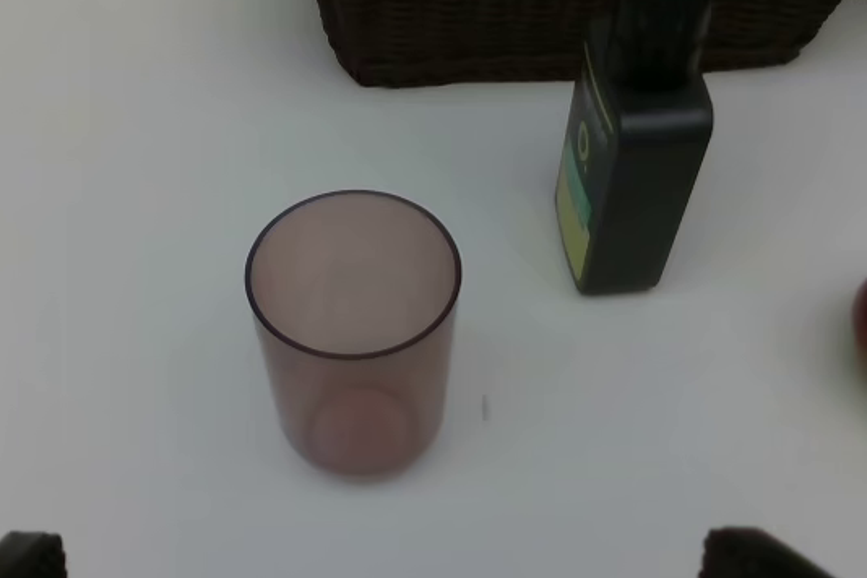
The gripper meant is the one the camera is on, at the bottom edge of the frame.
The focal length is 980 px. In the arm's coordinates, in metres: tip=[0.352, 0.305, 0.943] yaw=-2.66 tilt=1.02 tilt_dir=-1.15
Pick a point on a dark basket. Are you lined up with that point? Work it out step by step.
Dark basket: at (559, 8)
Going straight down, the gripper lands: below the picture
Offset right in the picture ≈ 0.117 m
Offset up in the picture ≈ 0.354 m
Picture right, in the arm's axes = (cos(yaw), sin(yaw)) = (cos(-2.66), sin(-2.66)) = (-0.886, -0.463)
Picture up, in the arm's axes = (-sin(yaw), cos(yaw)) = (0.463, -0.886)
Move = offset right × picture right + offset up × picture up = 0.117 × (-0.886, -0.463) + 0.354 × (0.463, -0.886) = (0.060, -0.368) m
Goal = tip + move = (0.352, 0.305) + (0.060, -0.368) = (0.412, -0.063) m
Length of the move = √(0.060² + (-0.368)²) = 0.373 m
Lined up (within 0.02 m)? 0.373 ≥ 0.02, so no
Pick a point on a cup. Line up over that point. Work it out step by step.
Cup: at (354, 335)
Going straight down, the gripper lands: below the picture
Offset right in the picture ≈ 0.018 m
Offset up in the picture ≈ 0.163 m
Picture right, in the arm's axes = (cos(yaw), sin(yaw)) = (cos(-2.66), sin(-2.66)) = (-0.886, -0.463)
Picture up, in the arm's axes = (-sin(yaw), cos(yaw)) = (0.463, -0.886)
Move = offset right × picture right + offset up × picture up = 0.018 × (-0.886, -0.463) + 0.163 × (0.463, -0.886) = (0.060, -0.153) m
Goal = tip + move = (0.352, 0.305) + (0.060, -0.153) = (0.412, 0.152) m
Length of the move = √(0.060² + (-0.153)²) = 0.164 m
Lined up before the move (within 0.02 m)? 0.164 ≥ 0.02, so no
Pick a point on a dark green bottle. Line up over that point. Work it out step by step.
Dark green bottle: at (637, 171)
Going straight down, the gripper lands: below the picture
Offset right in the picture ≈ 0.120 m
Offset up in the picture ≈ 0.214 m
Picture right, in the arm's axes = (cos(yaw), sin(yaw)) = (cos(-2.66), sin(-2.66)) = (-0.886, -0.463)
Picture up, in the arm's axes = (-sin(yaw), cos(yaw)) = (0.463, -0.886)
Move = offset right × picture right + offset up × picture up = 0.120 × (-0.886, -0.463) + 0.214 × (0.463, -0.886) = (-0.007, -0.245) m
Goal = tip + move = (0.352, 0.305) + (-0.007, -0.245) = (0.345, 0.060) m
Length of the move = √((-0.007)² + (-0.245)²) = 0.245 m
Lined up before the move (within 0.02 m)? 0.245 ≥ 0.02, so no
